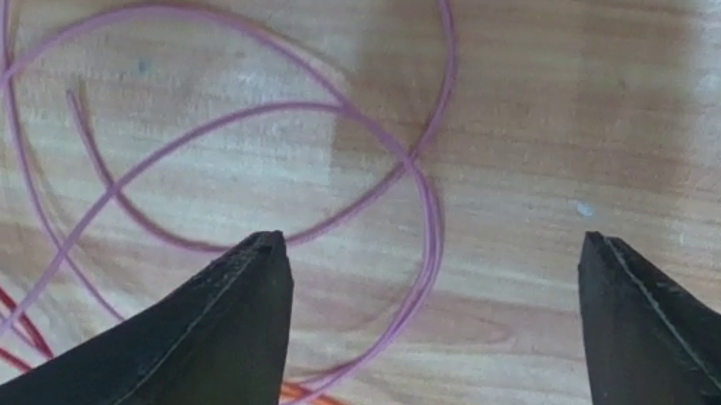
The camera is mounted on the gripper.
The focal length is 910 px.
Depth comparison of the spot at column 620, row 66 and the spot at column 504, row 338: the farther is the spot at column 504, row 338.
Depth comparison of the spot at column 190, row 404 and the spot at column 551, row 58: the farther is the spot at column 551, row 58.
Measured point to point, the spot at column 479, row 185 and the spot at column 620, row 66 are 3.4 centimeters apart.
The segment joining the spot at column 190, row 404 and the spot at column 504, row 338 has a length of 10.0 centimeters.
The depth at the spot at column 479, row 185 is 16.6 centimeters.
The spot at column 556, row 216 appears at a camera distance of 16.6 centimeters.
